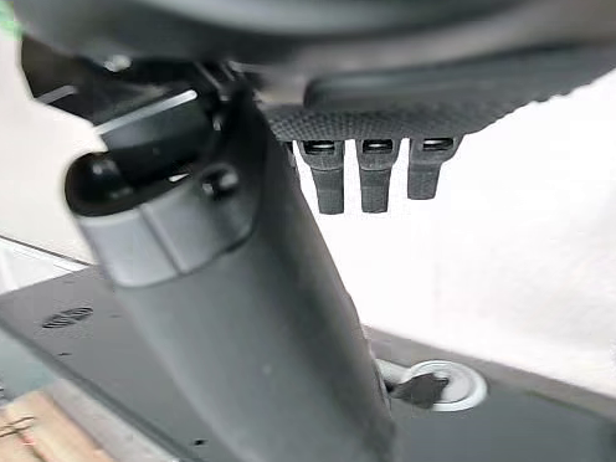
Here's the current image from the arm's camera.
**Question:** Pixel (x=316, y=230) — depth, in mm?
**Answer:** It's 67 millimeters away.

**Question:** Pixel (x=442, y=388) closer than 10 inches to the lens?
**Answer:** no

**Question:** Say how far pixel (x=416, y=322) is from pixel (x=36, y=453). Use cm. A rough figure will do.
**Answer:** About 78 centimeters apart.

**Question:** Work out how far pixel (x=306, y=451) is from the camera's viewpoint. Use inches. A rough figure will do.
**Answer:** Maybe 3 inches.

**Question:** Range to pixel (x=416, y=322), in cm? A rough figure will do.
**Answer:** Looks like 67 centimeters.

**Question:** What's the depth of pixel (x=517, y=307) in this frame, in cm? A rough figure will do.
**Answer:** Approximately 57 centimeters.

